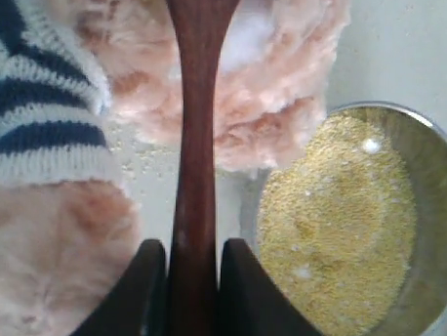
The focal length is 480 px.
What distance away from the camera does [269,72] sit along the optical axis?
0.16 m

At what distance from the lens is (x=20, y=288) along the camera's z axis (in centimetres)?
10.2

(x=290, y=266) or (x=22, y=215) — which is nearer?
(x=22, y=215)

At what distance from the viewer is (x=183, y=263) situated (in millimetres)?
102

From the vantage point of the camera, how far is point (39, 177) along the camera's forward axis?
0.12 m

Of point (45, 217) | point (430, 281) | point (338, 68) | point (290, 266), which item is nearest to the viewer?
point (45, 217)

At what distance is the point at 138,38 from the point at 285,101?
0.06 m

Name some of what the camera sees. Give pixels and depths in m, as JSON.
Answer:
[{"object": "wooden spoon", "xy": [199, 119], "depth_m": 0.111}]

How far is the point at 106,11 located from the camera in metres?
0.13

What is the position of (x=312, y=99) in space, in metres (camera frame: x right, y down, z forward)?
(0.033, -0.025, 0.178)

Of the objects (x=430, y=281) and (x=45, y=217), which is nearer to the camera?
(x=45, y=217)

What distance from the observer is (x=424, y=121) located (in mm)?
271

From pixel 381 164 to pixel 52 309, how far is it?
0.23 meters

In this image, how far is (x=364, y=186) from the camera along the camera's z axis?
0.946ft

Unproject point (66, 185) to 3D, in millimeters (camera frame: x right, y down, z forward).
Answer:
(-39, 4, 118)

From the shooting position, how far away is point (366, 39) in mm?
332

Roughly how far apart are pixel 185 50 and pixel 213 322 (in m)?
0.06

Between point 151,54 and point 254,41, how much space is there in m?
0.03
